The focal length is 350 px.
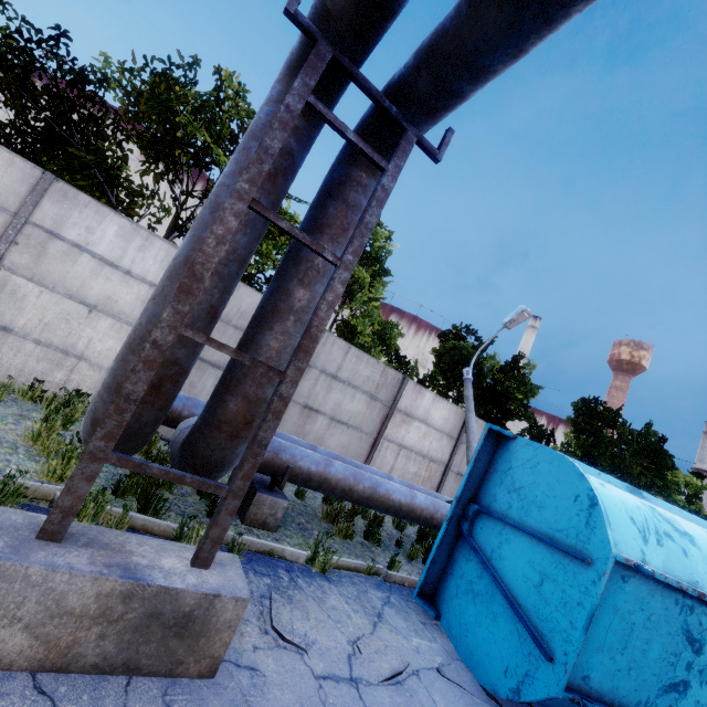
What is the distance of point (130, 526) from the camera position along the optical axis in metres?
3.88

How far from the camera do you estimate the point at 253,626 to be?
327cm

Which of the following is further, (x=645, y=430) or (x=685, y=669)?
(x=645, y=430)

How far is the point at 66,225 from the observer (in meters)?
6.46

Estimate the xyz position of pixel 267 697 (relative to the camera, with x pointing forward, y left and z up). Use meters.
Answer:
(2.62, 0.63, -2.55)

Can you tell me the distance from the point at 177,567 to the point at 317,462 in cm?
328

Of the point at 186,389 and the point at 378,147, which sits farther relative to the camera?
the point at 186,389

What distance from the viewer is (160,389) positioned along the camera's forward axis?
2975 millimetres

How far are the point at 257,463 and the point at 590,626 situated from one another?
350 cm

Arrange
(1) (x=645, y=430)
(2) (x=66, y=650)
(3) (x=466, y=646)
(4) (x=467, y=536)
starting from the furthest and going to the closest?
(1) (x=645, y=430)
(4) (x=467, y=536)
(3) (x=466, y=646)
(2) (x=66, y=650)

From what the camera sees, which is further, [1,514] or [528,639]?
[528,639]

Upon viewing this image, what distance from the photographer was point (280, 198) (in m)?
3.43

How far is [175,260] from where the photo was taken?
307cm

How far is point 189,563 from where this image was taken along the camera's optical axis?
2.70 metres

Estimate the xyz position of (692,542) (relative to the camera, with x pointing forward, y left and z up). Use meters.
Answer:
(3.80, -3.64, -2.04)

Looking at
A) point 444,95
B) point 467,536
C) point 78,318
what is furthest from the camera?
point 78,318

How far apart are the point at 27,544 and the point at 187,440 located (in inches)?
52.9

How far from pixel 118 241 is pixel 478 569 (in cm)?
826

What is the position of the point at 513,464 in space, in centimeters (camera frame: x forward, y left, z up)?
(493, -223, -155)

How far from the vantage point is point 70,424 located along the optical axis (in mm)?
5879

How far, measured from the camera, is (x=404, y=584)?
5727 mm

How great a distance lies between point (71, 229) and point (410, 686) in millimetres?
8535

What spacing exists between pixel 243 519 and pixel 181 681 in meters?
2.82
